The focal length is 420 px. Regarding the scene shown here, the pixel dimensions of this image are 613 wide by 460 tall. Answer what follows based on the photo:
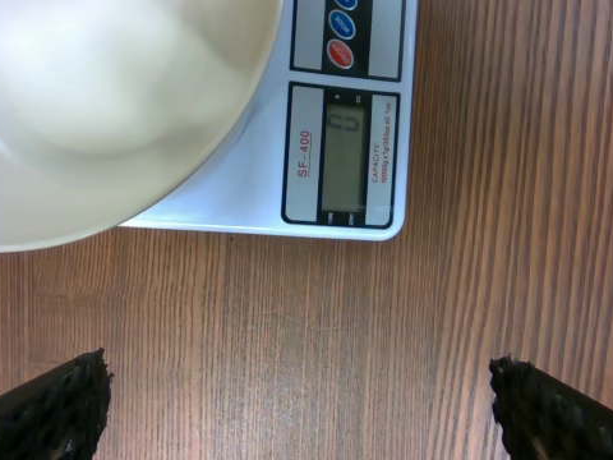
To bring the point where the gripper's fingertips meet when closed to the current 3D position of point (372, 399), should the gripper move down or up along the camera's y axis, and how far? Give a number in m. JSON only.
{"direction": "down", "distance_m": 0.059}

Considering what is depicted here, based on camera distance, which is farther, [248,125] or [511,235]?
[511,235]

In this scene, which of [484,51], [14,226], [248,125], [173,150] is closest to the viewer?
[14,226]

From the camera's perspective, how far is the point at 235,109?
0.121m

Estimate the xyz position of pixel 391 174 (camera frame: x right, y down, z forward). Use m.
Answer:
(0.042, -0.028, 0.206)

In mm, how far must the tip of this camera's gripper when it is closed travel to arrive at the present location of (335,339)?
132

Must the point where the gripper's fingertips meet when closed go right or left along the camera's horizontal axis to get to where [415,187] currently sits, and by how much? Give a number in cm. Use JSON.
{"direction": "right", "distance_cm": 5.9}

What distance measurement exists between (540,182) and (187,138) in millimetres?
185

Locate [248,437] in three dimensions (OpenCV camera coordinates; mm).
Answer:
(-32, 113, 225)

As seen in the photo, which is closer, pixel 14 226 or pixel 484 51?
pixel 14 226

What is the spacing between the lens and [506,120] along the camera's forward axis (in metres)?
0.222

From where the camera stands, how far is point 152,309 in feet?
0.729

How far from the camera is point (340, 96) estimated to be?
7.93 inches

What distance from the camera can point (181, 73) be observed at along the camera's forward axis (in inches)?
7.12

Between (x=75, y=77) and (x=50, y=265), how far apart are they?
10.1 cm

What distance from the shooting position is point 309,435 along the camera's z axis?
225 millimetres

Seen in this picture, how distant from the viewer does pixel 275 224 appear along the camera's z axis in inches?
7.91

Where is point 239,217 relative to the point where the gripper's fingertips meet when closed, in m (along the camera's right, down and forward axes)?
(-0.032, -0.040, 0.105)

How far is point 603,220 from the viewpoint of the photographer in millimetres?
224

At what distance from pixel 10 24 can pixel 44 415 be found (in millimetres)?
178

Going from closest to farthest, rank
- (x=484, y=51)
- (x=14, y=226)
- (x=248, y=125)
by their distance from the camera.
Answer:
1. (x=14, y=226)
2. (x=248, y=125)
3. (x=484, y=51)

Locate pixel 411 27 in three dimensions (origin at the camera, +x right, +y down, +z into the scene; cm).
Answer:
(5.3, -10.1, 20.5)

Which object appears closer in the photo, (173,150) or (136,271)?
(173,150)

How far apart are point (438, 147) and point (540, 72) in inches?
2.73

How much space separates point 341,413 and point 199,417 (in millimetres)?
77

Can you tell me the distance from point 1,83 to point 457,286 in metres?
0.235

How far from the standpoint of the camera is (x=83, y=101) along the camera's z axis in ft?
0.591
